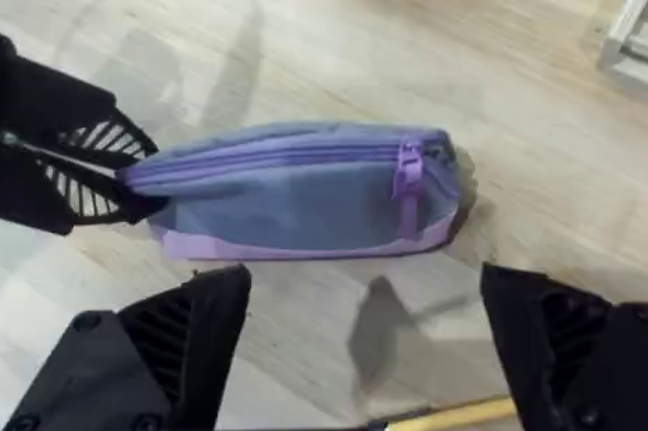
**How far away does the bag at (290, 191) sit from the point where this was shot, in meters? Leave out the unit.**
0.28

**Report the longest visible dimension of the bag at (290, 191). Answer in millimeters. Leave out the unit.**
189

